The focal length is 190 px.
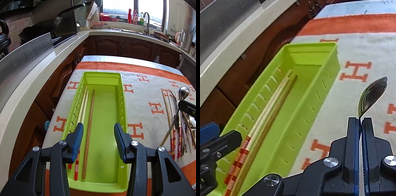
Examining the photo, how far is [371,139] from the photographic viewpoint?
0.308 feet

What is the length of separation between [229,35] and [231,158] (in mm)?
273

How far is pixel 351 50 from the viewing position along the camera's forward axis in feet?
1.080

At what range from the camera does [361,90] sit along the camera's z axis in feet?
0.856

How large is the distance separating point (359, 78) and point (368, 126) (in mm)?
185

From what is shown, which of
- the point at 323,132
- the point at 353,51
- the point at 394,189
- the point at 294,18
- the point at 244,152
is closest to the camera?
the point at 394,189

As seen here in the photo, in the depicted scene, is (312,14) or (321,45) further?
(312,14)

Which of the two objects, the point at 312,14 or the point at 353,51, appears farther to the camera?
the point at 312,14

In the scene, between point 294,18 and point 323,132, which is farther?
point 294,18

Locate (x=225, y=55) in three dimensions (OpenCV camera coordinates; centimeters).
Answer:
(-15.3, -8.0, 36.6)

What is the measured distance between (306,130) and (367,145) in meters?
0.168

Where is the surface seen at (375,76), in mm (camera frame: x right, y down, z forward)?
(114, -31, 263)

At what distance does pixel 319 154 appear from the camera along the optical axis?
23.1cm

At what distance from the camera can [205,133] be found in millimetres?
210

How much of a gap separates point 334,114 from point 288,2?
35.6 cm

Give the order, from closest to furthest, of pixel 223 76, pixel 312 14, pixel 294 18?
pixel 223 76
pixel 294 18
pixel 312 14

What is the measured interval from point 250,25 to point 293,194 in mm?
395

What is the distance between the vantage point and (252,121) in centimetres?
31.2

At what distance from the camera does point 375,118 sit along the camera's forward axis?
0.223m

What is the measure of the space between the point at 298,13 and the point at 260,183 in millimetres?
540

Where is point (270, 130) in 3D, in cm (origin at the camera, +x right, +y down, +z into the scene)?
(-4.4, 5.0, 29.5)

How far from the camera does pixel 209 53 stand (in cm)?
39.0

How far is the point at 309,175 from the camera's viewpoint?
0.249 ft
